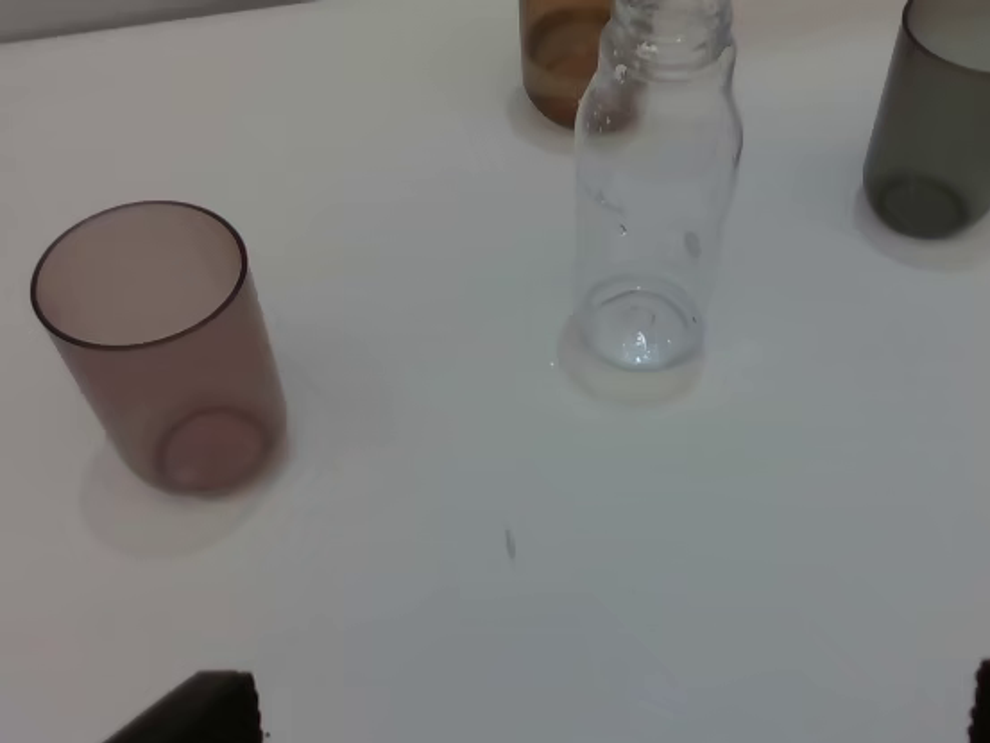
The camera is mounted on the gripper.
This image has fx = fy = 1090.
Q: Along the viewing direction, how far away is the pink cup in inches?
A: 13.7
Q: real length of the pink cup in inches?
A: 4.4
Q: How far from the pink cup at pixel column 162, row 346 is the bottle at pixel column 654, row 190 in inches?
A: 7.1
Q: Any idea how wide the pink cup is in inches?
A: 2.6
